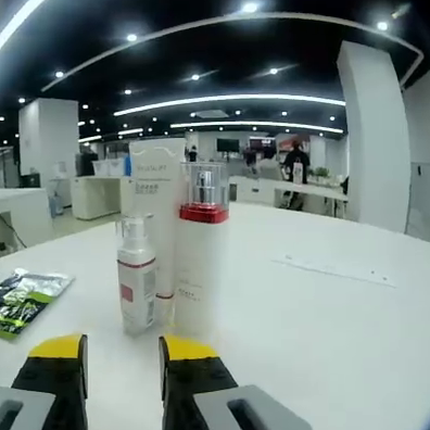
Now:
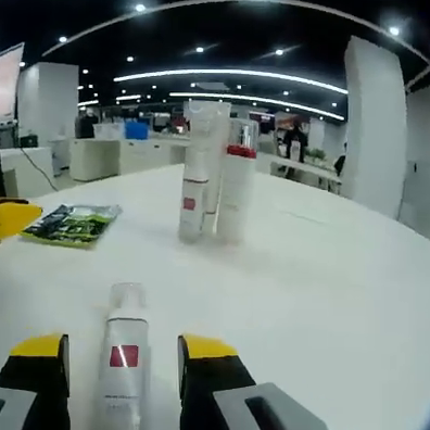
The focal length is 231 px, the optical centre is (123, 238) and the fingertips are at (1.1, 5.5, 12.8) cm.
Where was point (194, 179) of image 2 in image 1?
[129, 263]
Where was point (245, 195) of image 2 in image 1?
[210, 271]
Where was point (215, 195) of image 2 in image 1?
[169, 274]
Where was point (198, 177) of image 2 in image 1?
[134, 259]
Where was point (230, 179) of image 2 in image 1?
[186, 253]
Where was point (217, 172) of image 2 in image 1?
[170, 242]
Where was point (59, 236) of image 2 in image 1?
out of view
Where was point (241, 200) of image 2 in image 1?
[204, 279]
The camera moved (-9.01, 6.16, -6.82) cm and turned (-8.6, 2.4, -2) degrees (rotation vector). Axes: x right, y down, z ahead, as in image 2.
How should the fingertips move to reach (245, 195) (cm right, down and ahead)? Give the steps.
Same point in image 1: (210, 271)
Lens distortion: too large to triangulate
Depth ~ 26.1 cm
Right of the camera ~ 15.6 cm
Down from the camera ~ -5.4 cm
From the fingertips = (right, down, depth) - fingertips = (15.6, -5.4, 26.1) - (1.1, 5.5, 12.8) = (14.5, -10.9, 13.3) cm
Would closing now pinch that exact spot? no
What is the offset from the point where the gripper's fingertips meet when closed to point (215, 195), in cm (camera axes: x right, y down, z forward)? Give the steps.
Same point in image 1: (169, 274)
Lens distortion: too large to triangulate
Depth ~ 28.9 cm
Right of the camera ~ 12.3 cm
Down from the camera ~ -5.7 cm
From the fingertips = (right, down, depth) - fingertips = (12.3, -5.7, 28.9) - (1.1, 5.5, 12.8) = (11.2, -11.2, 16.1) cm
Would closing now pinch that exact spot? no
